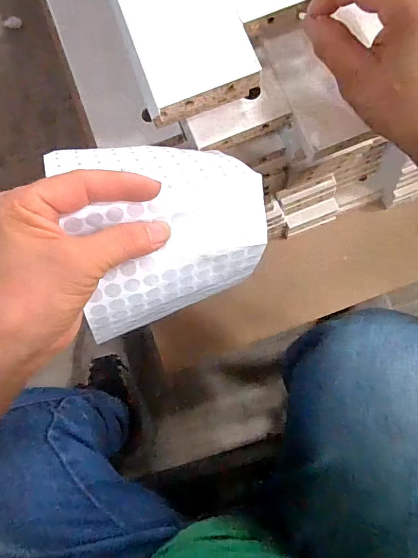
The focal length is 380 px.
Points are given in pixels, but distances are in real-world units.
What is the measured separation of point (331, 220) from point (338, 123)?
307 mm

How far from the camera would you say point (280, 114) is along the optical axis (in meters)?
0.287

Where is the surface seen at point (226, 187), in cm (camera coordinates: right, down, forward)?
(1.1, -5.5, 23.2)

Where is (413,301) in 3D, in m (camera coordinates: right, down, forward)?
(0.373, 0.041, 0.703)

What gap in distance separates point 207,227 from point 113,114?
0.598ft

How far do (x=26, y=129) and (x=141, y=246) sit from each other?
898 mm

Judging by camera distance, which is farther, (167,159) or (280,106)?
(280,106)

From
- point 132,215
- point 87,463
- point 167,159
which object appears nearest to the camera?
point 132,215

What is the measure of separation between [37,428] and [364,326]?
257 mm

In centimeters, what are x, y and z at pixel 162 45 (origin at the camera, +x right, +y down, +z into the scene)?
(-3.3, -16.5, 27.1)

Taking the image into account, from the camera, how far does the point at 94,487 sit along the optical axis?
0.332 metres

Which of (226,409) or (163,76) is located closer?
(163,76)

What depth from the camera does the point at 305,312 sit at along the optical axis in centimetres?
58.6

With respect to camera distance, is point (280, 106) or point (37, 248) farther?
point (280, 106)

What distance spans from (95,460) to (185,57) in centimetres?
34.1

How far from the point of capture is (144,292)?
24.3cm

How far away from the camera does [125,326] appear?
0.879 feet

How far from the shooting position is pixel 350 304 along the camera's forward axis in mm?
575

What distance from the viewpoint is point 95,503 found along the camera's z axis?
0.323m

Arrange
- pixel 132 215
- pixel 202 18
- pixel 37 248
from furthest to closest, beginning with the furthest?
pixel 202 18 → pixel 132 215 → pixel 37 248

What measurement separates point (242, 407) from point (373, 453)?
0.457 meters

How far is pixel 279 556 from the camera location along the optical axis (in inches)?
12.52

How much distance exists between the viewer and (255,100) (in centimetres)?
28.8
